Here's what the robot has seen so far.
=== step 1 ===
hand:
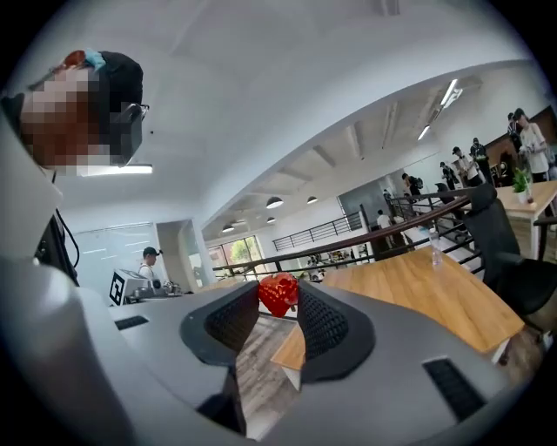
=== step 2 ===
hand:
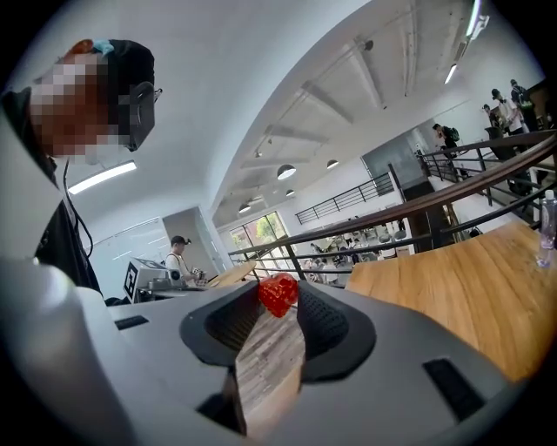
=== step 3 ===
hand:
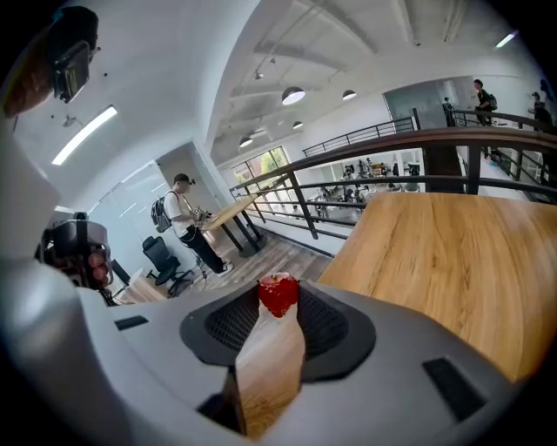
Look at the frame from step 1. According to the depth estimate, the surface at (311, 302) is 4 in from the camera.
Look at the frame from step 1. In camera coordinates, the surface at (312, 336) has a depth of 3 in.
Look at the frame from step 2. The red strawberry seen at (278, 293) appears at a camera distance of 4 in.
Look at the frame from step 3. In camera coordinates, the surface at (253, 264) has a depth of 65 in.
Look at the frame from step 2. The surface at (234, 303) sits 3 in from the camera.
